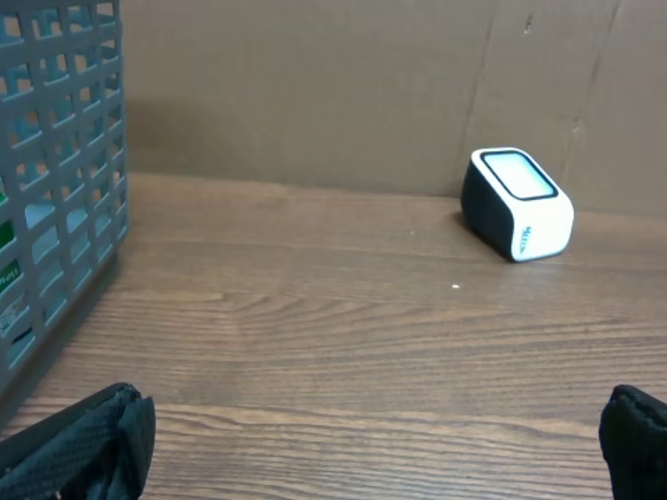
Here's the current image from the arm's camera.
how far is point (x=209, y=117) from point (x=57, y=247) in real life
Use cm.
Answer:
35.3
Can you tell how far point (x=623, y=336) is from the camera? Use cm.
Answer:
38.5
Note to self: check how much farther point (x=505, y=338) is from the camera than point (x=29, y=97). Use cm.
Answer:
13.9
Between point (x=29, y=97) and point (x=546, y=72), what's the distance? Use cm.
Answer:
53.8
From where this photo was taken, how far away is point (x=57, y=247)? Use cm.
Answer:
28.5
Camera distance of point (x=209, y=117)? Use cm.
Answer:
59.4
